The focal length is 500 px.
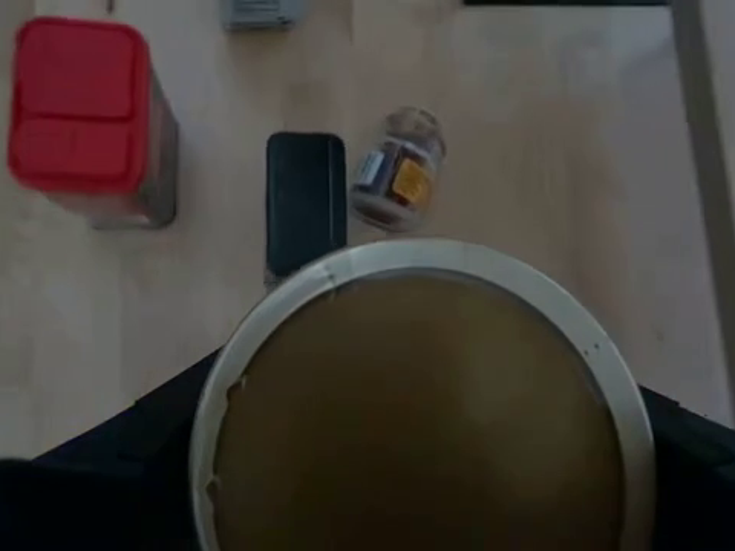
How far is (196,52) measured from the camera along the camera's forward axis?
271mm

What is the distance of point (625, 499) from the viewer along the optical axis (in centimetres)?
6.3

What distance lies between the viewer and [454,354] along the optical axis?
0.061 meters

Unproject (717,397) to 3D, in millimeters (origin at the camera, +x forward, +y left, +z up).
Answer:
(316, -215, -75)

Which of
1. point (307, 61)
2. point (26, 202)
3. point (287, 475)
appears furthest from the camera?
point (307, 61)

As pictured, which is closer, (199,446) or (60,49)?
(199,446)

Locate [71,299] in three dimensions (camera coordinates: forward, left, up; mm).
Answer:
(244, 151, -12)

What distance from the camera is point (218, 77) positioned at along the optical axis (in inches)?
10.72

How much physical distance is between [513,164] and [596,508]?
0.876 feet

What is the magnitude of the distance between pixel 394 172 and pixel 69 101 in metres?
0.141

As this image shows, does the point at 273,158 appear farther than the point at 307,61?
No

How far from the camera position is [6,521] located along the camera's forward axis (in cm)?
3.6

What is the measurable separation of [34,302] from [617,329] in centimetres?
32.5

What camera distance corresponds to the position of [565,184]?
309mm

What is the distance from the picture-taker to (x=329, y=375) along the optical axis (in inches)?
2.38

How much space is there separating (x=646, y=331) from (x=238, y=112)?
27.4 centimetres

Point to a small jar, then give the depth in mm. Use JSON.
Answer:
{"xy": [394, 169], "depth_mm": 245}

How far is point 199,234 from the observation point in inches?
10.27
